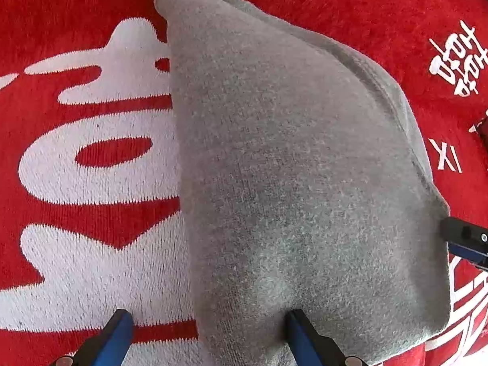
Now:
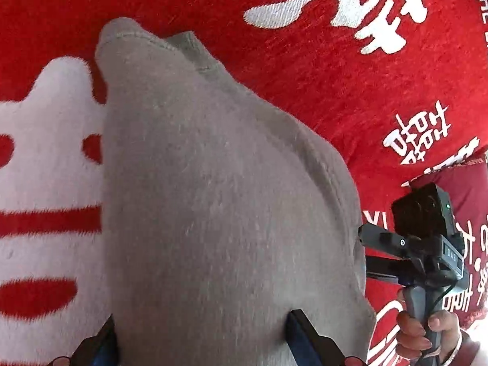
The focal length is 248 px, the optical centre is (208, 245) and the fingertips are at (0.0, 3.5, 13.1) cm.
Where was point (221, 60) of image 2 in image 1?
[250, 1]
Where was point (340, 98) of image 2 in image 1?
[365, 25]
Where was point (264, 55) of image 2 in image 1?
out of view
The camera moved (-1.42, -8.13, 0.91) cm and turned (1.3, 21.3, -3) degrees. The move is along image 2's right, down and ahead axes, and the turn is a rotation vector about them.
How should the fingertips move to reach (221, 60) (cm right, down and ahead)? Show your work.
In image 1: (250, 1)
Lens distortion: too large to triangulate
Depth by eye: about 13.9 cm
Right of the camera: about 0.9 cm
Down from the camera: about -13.1 cm
From the fingertips = (right, down, depth) - fingertips = (0.9, -13.1, 13.9) - (0.0, 3.5, 13.1) = (0.9, -16.6, 0.8) cm
Between the fingers? no
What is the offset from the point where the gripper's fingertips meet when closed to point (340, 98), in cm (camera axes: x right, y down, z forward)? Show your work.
In image 1: (365, 25)
Lens distortion: too large to triangulate
Depth by eye: about 19.3 cm
Right of the camera: about 13.4 cm
Down from the camera: about -15.0 cm
From the fingertips = (right, down, depth) - fingertips = (13.4, -15.0, 19.3) - (0.0, 3.5, 13.1) = (13.4, -18.5, 6.2) cm
Between the fingers? no
